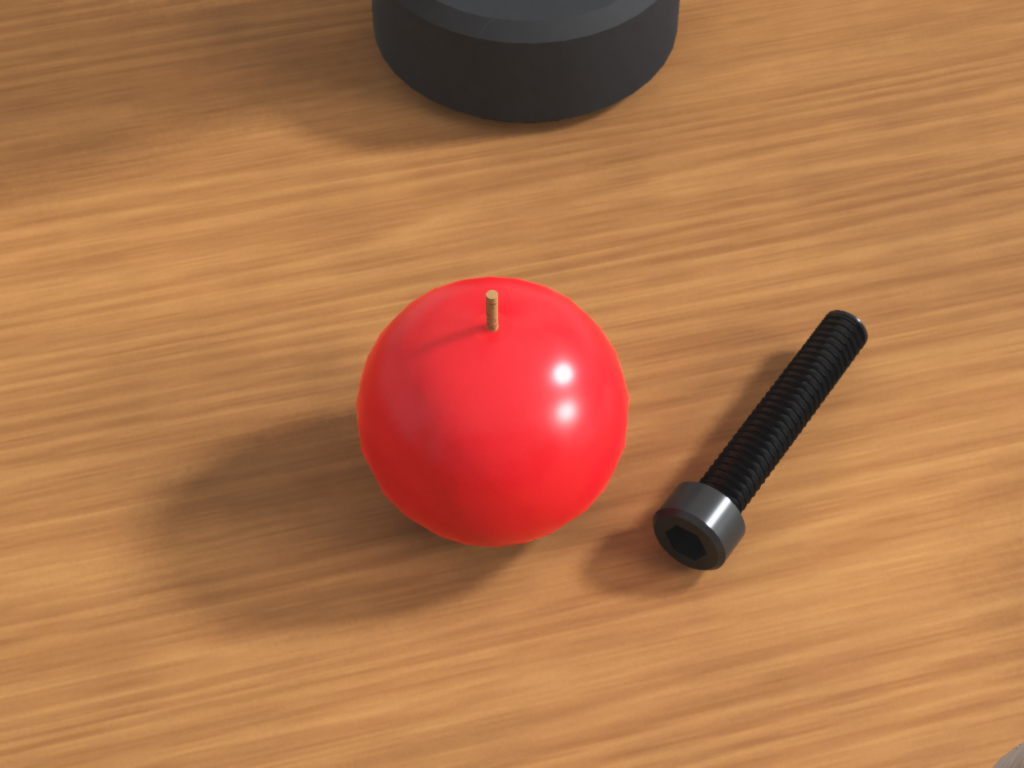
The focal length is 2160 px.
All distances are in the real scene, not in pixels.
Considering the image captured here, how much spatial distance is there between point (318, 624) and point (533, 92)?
0.164 metres

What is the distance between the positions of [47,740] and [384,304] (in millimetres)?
140

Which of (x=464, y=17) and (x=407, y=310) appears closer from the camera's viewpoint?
(x=407, y=310)

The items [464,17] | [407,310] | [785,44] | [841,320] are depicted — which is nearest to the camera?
[407,310]

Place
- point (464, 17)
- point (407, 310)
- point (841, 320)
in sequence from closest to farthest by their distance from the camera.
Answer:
point (407, 310) → point (841, 320) → point (464, 17)

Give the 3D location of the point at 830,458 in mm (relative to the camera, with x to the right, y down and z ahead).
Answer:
(74, 17, 502)

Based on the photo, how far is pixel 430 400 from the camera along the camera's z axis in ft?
1.473

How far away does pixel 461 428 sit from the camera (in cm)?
44.7

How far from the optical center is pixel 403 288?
536mm

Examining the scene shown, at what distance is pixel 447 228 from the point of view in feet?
1.804

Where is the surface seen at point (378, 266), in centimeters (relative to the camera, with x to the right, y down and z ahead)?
(-3.3, -2.9, 54.1)

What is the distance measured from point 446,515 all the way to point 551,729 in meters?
0.050

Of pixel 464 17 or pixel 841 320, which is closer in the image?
pixel 841 320

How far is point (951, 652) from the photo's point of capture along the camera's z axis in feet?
1.534

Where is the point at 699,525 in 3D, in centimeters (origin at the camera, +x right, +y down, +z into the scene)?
(4.1, 3.1, 46.8)

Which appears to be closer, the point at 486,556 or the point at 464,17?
the point at 486,556

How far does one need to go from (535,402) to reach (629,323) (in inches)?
3.43

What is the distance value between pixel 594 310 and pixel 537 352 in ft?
0.270

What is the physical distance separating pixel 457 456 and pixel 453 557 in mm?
43

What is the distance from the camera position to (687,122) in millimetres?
576

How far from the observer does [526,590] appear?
478 millimetres

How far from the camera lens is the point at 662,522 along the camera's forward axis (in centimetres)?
47.4

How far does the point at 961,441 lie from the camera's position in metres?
0.505
